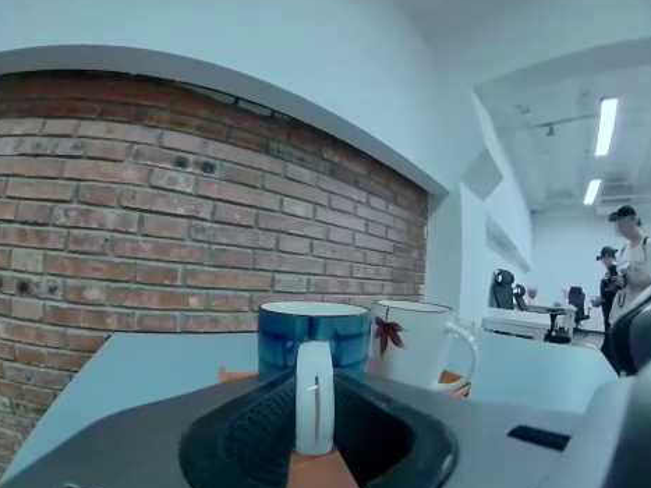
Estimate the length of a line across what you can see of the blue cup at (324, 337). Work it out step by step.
Physical size ≈ 6.7 cm
Endpoints: (258, 337), (370, 337)
Size in pixels = 370 − 258 = 112 px
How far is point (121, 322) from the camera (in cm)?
39.7
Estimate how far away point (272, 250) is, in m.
0.593
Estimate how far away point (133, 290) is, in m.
0.412
